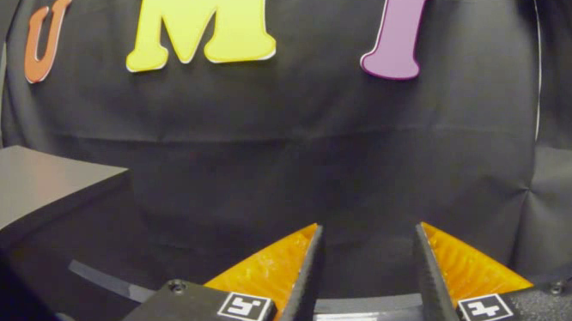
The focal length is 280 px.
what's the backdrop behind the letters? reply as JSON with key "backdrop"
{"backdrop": "black cloth or sheet"}
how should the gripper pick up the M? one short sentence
Grip it gently across one of its legs, since it looks flat and thin.
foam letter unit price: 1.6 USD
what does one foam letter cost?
1.6 USD
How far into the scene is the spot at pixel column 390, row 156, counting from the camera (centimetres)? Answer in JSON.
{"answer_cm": 56.6}
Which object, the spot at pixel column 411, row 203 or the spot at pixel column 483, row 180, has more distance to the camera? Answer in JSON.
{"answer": "spot at pixel column 411, row 203"}
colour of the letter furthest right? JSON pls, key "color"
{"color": "purple"}
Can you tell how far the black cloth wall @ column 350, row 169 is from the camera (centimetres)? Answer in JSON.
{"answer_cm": 58.2}
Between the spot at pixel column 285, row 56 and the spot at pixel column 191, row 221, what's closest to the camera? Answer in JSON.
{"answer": "spot at pixel column 285, row 56"}
